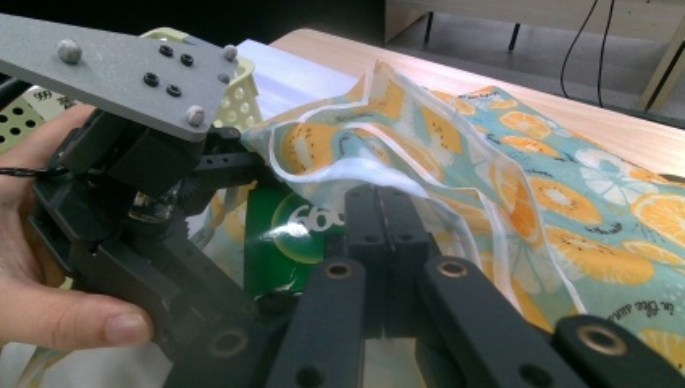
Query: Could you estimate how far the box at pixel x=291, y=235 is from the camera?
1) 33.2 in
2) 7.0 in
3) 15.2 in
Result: 2
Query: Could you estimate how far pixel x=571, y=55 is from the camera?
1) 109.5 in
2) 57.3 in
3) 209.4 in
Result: 2
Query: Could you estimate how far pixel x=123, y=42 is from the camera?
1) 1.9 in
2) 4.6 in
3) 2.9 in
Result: 2
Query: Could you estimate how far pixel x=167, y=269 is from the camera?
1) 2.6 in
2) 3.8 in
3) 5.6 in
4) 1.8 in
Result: 3
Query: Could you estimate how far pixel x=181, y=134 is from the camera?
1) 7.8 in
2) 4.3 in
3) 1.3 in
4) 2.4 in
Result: 2
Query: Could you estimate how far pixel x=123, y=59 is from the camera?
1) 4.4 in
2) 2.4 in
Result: 1
